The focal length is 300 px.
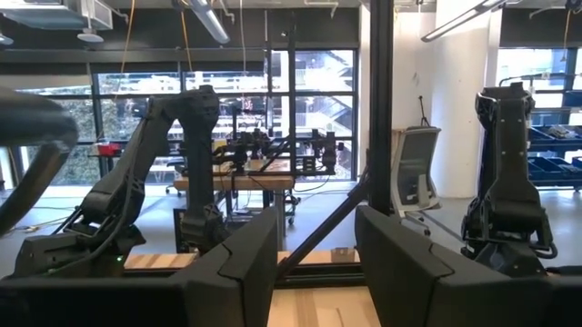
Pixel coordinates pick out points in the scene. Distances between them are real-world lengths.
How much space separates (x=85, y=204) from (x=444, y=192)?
4693 mm

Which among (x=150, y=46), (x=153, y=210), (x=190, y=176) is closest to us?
(x=190, y=176)

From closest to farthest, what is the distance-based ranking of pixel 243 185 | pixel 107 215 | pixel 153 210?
pixel 107 215
pixel 243 185
pixel 153 210

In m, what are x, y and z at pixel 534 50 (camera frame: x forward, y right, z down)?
(4.319, 3.584, -1.722)

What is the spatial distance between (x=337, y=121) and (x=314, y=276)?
426.3 centimetres

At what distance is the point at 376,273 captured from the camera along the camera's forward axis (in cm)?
8.6

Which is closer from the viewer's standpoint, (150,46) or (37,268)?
(37,268)

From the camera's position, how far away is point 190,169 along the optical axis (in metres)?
0.593

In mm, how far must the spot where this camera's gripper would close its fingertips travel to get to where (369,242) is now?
23

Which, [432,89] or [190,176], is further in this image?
[432,89]

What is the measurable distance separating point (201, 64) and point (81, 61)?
177.0 cm

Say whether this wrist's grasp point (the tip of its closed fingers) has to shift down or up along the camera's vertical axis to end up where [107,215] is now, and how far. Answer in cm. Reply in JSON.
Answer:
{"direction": "down", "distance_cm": 5.3}

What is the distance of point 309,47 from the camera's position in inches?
180.01

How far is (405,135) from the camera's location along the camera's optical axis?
7.372 ft

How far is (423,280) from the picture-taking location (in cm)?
6.2

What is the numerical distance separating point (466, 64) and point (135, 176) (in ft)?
15.047

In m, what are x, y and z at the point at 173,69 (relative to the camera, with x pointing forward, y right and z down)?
(4.382, -1.790, -1.449)

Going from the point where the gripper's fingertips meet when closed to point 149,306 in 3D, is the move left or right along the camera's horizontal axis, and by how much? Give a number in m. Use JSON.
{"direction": "left", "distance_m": 0.027}

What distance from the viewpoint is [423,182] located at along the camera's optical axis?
2.372 metres

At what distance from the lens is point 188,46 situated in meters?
4.342

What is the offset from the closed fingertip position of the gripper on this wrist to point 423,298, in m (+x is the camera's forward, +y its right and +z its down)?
(-0.047, 0.018, 0.009)

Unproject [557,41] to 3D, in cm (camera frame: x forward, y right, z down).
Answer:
(433.4, 394.1, -185.9)

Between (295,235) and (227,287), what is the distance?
2.951 metres

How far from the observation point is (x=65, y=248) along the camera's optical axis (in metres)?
0.389

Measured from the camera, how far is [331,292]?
2.025ft

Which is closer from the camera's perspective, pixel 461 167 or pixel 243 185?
pixel 243 185

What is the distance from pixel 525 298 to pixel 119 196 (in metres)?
0.495
